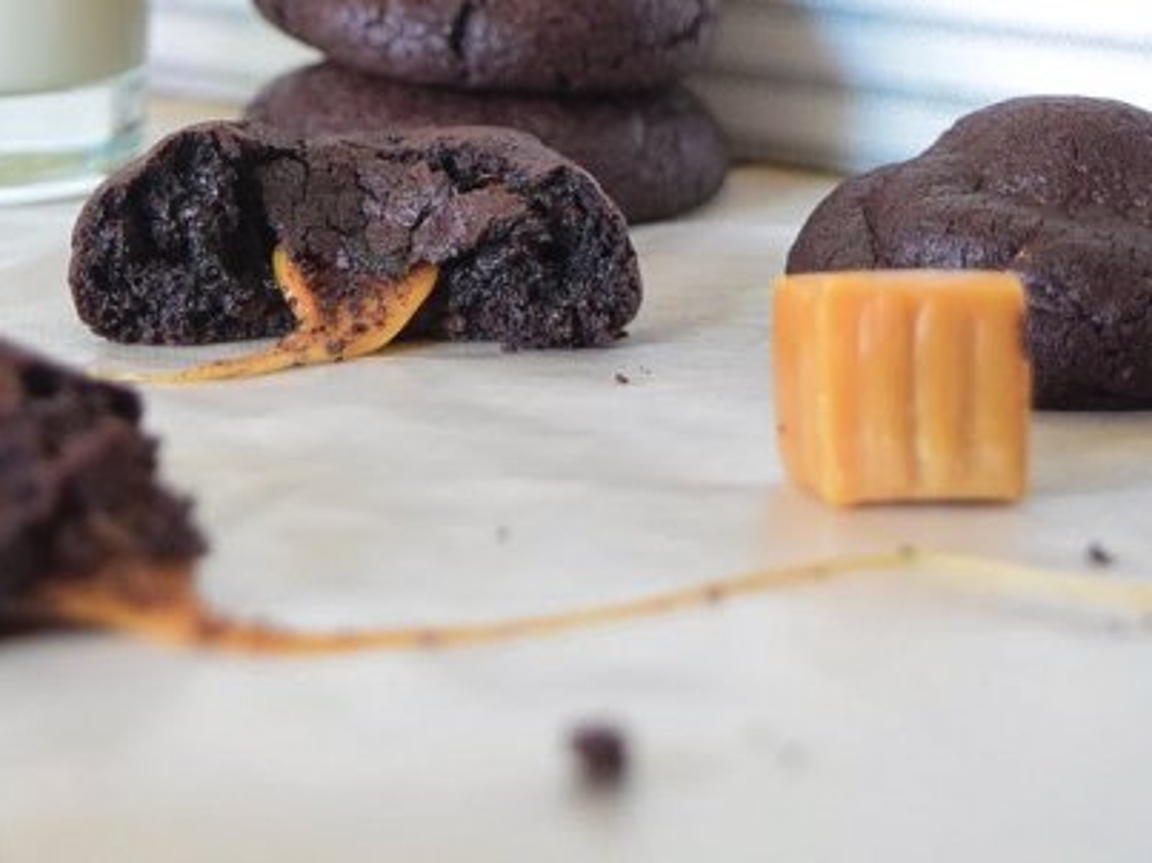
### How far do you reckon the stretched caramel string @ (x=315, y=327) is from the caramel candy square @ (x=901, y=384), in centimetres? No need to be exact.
8cm

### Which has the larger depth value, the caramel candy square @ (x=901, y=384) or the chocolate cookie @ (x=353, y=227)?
The chocolate cookie

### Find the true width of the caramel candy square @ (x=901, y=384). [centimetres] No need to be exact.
2cm

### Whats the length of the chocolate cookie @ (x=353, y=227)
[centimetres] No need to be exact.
6cm

